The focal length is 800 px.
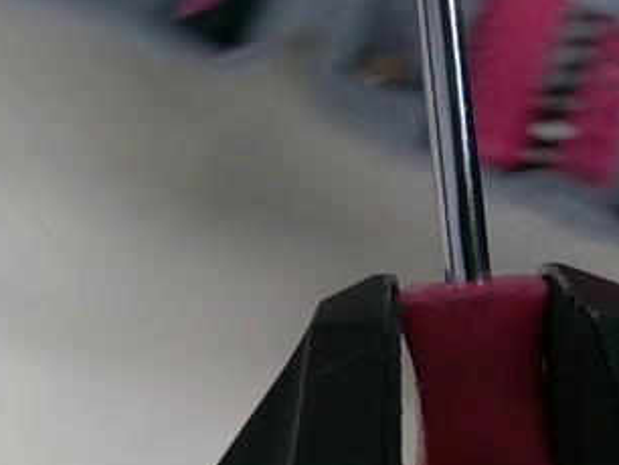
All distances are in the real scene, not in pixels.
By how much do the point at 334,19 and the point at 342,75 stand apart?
1.4cm

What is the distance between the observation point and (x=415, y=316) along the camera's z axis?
0.089 meters

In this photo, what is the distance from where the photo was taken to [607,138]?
8.09 inches

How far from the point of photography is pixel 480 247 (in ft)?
0.310

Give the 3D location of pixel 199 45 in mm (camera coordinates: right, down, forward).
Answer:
(-26, -44, 191)

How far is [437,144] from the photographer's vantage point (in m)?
0.096

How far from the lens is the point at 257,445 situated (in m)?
0.069

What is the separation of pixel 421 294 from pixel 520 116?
0.122 m

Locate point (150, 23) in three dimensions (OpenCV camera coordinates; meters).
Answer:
(-0.037, -0.049, 0.191)

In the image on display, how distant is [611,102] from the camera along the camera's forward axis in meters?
0.206

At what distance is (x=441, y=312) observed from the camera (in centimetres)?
8.9

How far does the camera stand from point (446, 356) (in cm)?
8.9

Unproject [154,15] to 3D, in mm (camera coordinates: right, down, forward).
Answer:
(-36, -51, 191)

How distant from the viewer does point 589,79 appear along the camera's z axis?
205mm
